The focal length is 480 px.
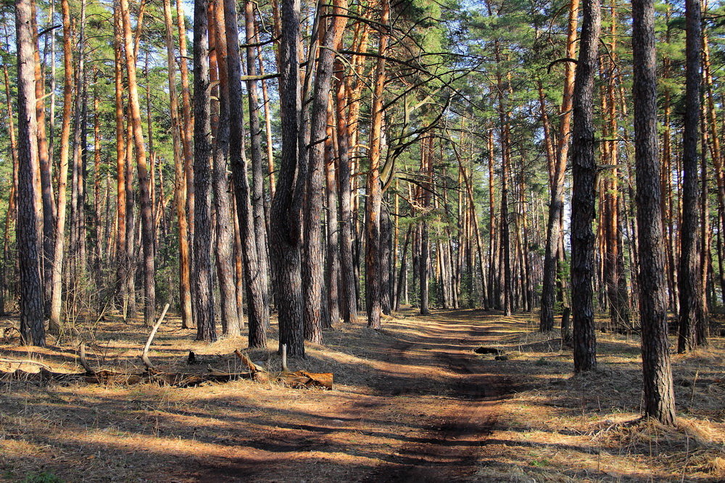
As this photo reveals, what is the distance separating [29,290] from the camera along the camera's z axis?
9.91m

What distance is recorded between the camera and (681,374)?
847cm

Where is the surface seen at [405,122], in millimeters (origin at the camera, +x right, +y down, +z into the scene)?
(1126, -3103, 12422)

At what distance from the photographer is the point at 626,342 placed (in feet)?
43.5

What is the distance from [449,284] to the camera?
4431 cm

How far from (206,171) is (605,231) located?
2070 centimetres

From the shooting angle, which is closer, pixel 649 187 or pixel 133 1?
pixel 649 187

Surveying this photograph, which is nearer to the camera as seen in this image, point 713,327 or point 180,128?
point 713,327

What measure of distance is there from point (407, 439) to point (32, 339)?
878 cm

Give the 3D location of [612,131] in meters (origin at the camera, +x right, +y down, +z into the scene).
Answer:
(9.27, -4.09, 17.67)

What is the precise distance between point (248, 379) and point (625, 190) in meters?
25.2

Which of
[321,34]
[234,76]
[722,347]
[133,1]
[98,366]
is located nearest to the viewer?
[98,366]

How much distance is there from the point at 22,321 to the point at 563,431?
1066 cm

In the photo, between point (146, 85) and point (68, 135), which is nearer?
point (68, 135)

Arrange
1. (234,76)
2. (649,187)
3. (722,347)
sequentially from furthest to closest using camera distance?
(722,347) → (234,76) → (649,187)

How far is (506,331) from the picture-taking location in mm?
19312

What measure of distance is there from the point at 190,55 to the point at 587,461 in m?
19.1

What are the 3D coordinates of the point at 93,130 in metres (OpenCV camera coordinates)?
(-15.21, -6.26, 26.88)

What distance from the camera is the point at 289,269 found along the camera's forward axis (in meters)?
9.45

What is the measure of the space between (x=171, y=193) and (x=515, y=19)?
94.7 ft

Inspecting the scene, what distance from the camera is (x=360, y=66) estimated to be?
14.0 metres

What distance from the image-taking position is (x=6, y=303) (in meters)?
31.2

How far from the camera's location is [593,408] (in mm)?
6734
